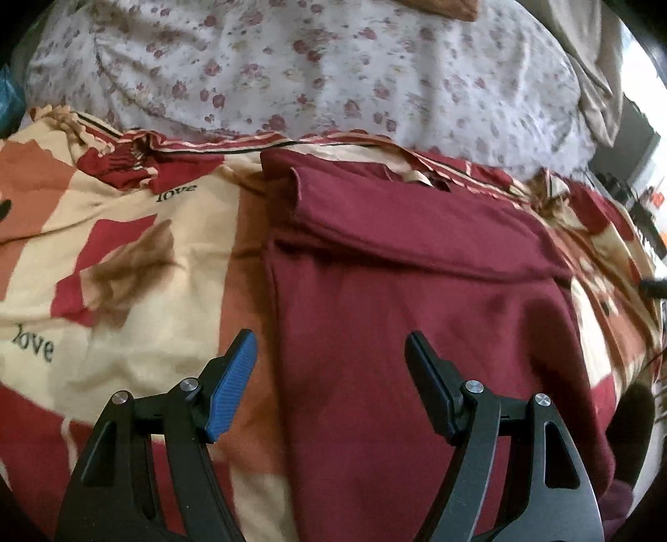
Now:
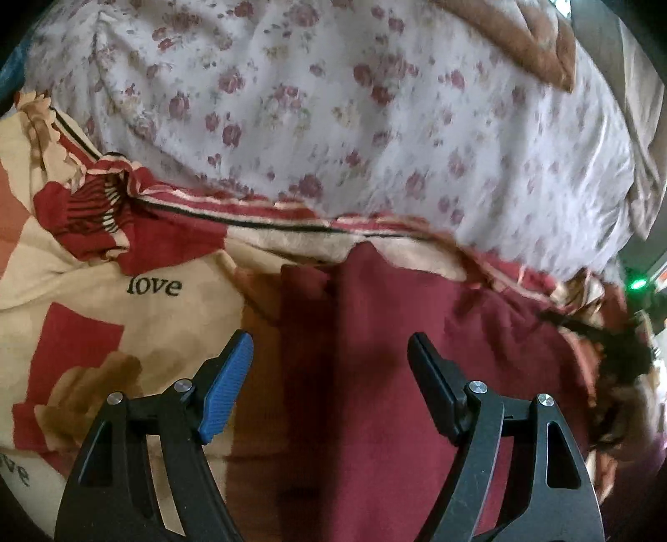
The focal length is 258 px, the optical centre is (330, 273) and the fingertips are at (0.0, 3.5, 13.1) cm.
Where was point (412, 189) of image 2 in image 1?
[349, 111]
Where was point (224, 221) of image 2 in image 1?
[221, 152]
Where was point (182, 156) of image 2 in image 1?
[186, 120]
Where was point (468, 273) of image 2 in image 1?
[413, 166]
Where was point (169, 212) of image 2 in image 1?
[181, 155]
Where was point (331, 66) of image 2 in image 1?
[277, 46]
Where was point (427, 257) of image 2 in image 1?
[373, 157]
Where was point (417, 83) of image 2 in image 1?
[337, 42]
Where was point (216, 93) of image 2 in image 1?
[203, 77]
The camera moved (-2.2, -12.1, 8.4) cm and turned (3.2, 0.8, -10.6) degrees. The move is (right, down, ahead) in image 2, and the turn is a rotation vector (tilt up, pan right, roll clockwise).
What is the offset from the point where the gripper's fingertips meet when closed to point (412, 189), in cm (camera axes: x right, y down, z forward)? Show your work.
In image 1: (349, 111)
Lens distortion: too large to triangulate
Depth ≈ 25.4 cm
Right of the camera ≈ 8.7 cm
Down from the camera ≈ -9.0 cm
From the fingertips = (right, down, depth) - fingertips = (8.7, -9.0, 25.4) - (0.0, 3.5, 13.1) = (8.7, -12.5, 12.3) cm
Between the fingers? no
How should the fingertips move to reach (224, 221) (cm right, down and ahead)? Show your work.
In image 1: (221, 152)
Lens distortion: too large to triangulate
Depth ≈ 21.9 cm
Right of the camera ≈ -9.7 cm
Down from the camera ≈ -4.8 cm
From the fingertips = (right, down, depth) - fingertips = (-9.7, -4.8, 21.9) - (0.0, 3.5, 13.1) = (-9.7, -8.3, 8.8) cm
Between the fingers? no
